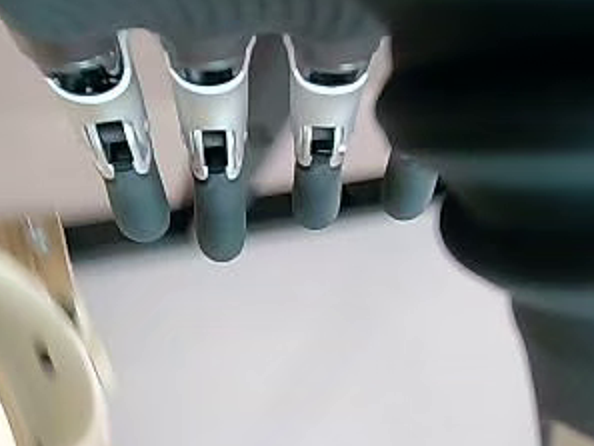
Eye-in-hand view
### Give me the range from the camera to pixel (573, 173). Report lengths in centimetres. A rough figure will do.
5 cm

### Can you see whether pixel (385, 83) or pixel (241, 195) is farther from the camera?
Pixel (241, 195)

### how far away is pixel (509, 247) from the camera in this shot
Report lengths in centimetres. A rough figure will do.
6 cm

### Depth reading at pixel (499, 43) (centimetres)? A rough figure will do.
6 cm

